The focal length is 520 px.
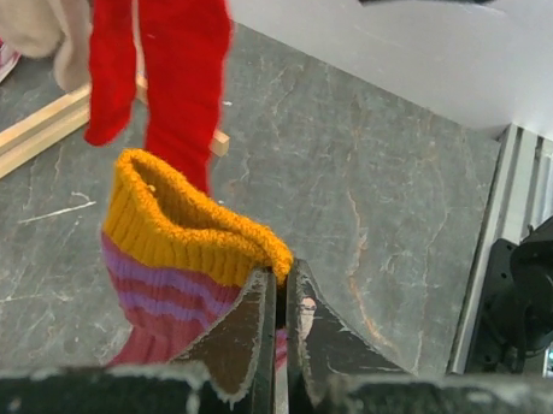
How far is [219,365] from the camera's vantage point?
77mm

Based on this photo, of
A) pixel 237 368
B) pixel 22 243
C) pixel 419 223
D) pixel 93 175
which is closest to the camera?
pixel 237 368

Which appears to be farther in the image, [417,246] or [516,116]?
[516,116]

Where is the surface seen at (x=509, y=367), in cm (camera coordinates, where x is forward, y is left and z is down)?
(47.9, -21.8, 15.1)

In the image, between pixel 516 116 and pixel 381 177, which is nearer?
pixel 381 177

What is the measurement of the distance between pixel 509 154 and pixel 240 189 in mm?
360

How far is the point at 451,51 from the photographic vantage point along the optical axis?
658 millimetres

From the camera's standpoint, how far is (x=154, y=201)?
0.466 ft

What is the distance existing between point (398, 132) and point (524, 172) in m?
0.170

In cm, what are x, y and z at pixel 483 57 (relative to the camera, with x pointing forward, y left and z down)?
(64.6, -26.1, -18.9)

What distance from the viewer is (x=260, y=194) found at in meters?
0.552

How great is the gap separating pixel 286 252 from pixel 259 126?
484 mm

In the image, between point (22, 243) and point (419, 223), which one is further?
point (419, 223)

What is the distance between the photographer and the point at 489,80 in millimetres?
667

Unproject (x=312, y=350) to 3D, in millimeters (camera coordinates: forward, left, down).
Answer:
(83, -6, 23)

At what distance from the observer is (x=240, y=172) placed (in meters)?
0.563

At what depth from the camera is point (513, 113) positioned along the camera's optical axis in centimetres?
68.7

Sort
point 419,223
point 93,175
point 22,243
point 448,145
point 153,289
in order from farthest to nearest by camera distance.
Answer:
point 448,145 → point 419,223 → point 93,175 → point 22,243 → point 153,289

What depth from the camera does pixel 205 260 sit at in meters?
0.140

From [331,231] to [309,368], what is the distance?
47.0 cm

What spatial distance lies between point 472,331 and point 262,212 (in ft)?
0.784

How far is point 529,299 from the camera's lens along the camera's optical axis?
1.427ft

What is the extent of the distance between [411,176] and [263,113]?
190mm
